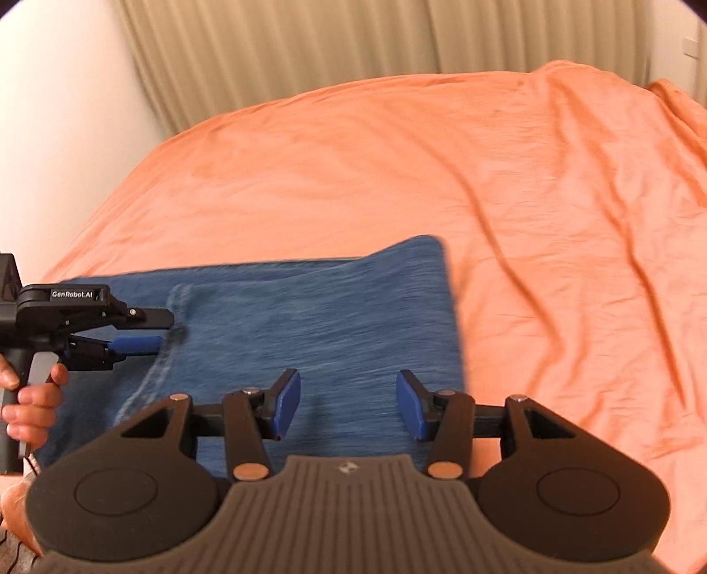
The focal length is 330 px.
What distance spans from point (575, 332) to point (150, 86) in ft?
6.09

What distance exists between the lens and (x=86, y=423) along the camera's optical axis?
0.22 m

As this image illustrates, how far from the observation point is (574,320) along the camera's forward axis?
221mm

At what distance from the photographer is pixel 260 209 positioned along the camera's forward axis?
41.1cm

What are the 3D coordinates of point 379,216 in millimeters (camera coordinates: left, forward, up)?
(-24, 349, 91)

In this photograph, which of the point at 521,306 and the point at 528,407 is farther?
the point at 521,306

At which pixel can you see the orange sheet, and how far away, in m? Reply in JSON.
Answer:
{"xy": [398, 168], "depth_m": 0.400}

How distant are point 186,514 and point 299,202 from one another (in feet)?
1.29

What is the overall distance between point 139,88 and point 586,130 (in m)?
1.78

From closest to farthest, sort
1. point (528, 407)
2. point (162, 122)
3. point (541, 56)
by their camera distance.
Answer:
point (528, 407), point (541, 56), point (162, 122)

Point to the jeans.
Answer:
[309,318]

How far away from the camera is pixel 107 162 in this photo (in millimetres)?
1025

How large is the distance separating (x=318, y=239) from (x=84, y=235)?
57.0cm

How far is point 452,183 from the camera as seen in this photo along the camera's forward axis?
1.172 ft

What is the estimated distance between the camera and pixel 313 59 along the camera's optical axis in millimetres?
1062

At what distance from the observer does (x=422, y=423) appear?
0.09 metres

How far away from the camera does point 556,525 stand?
0.04m

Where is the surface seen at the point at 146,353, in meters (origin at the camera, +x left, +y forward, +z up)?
(0.193, 0.258, -0.048)

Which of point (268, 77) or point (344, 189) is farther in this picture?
point (268, 77)
